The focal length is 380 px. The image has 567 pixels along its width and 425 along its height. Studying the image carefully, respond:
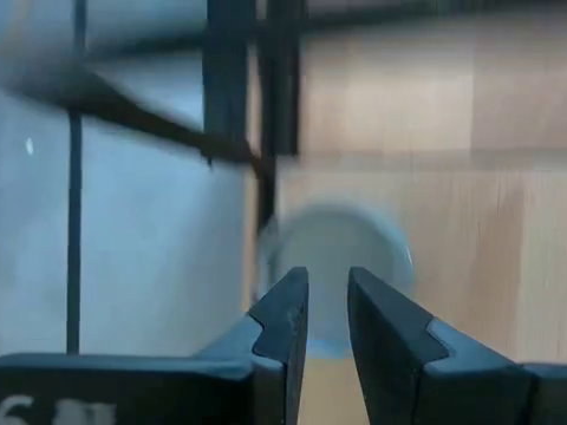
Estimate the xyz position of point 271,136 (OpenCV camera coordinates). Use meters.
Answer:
(-0.007, -0.044, 0.223)

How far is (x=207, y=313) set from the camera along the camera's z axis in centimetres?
131.9

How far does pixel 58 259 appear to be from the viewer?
5.330 ft

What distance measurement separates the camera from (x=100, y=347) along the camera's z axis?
1517mm

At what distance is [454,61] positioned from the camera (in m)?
0.205

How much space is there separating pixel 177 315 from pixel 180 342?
0.317 feet

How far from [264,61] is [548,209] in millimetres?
169

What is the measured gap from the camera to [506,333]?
155mm

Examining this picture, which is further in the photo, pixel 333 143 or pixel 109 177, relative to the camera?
pixel 109 177

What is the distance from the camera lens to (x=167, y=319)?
4.548 ft

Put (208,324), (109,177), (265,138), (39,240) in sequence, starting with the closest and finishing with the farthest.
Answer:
(265,138) < (208,324) < (109,177) < (39,240)

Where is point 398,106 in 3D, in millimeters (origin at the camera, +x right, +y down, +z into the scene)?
(66, -60, 216)

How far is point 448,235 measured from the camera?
16.5cm

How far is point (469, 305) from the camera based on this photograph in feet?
0.528

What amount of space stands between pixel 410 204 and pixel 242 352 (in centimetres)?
13.2

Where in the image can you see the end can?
(336, 241)

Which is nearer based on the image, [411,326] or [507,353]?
[411,326]

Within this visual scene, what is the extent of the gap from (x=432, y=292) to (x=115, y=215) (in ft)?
4.967
